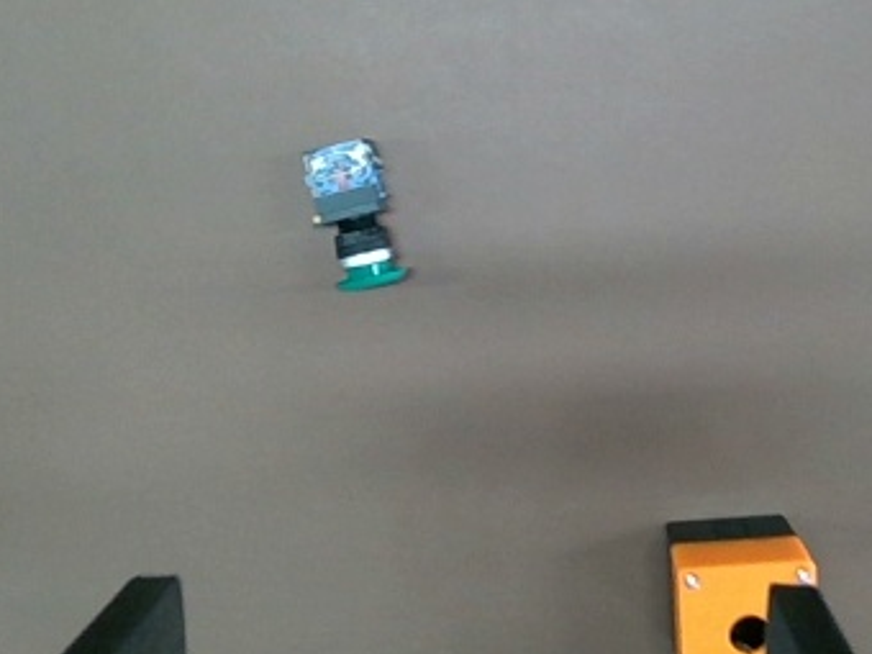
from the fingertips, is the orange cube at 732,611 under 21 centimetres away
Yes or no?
No.
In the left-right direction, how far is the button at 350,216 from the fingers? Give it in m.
0.091 metres to the left or so.
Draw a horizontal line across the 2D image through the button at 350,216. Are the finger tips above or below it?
The finger tips appear below the button at 350,216 in the 2D image.
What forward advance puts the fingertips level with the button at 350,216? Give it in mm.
Around 366 millimetres to go.
